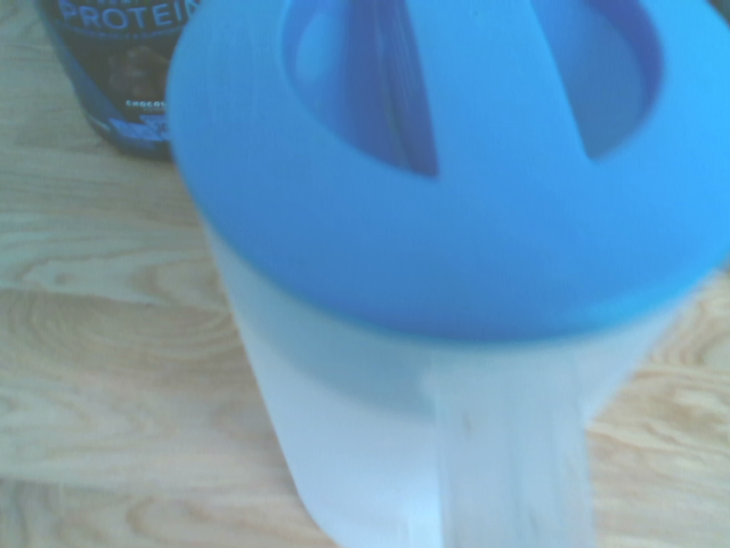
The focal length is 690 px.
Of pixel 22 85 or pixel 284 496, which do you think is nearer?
pixel 284 496

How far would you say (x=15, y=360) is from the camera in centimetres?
35.8

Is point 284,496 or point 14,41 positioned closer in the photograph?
point 284,496

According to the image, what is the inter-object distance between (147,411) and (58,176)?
0.545 ft

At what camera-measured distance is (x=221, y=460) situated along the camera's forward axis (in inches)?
13.16

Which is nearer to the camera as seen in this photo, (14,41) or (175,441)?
(175,441)

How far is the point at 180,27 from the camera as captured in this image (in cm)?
35.5

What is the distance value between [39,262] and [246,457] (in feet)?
0.54

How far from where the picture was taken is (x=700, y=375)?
14.27 inches

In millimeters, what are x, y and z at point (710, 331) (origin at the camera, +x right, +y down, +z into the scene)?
(185, 34, 376)

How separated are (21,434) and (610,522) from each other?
0.929 ft

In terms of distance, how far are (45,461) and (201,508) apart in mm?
79

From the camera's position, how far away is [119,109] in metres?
0.39

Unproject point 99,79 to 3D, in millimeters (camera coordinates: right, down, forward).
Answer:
(-144, -102, 378)

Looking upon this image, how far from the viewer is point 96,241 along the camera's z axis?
0.40 m

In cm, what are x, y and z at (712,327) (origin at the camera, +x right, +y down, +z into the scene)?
(18.7, 3.2, 37.7)

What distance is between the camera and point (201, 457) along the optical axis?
335mm

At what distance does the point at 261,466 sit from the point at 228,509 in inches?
0.95

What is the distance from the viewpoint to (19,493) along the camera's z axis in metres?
0.32

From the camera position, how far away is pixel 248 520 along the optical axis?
12.63 inches

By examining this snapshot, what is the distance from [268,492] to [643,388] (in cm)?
19.6
